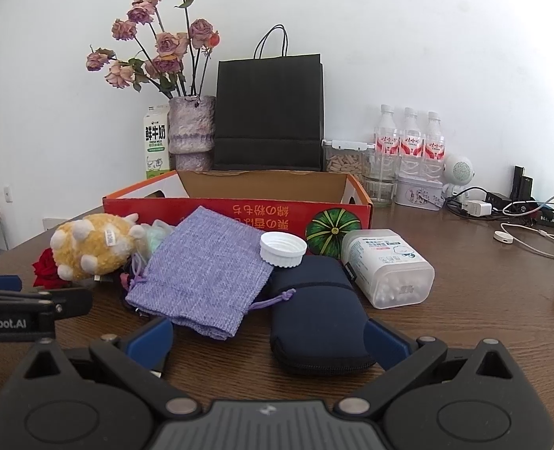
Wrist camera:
Is the spot at x=330, y=27 farther from the camera than the spot at x=128, y=130, or is it the other way around?
1: the spot at x=330, y=27 2: the spot at x=128, y=130
Answer: 2
What's the depth of the spot at x=307, y=184 in this frame?
1: 43 in 2: 20 in 3: 90 in 4: 187 in
Answer: 2
Is the spot at x=359, y=139 further away from the camera than the spot at x=273, y=285?
1: Yes 2: No
Answer: 1
I want the one farther from the camera, the spot at x=54, y=90 or the spot at x=414, y=385.
1: the spot at x=414, y=385 2: the spot at x=54, y=90
Answer: 2
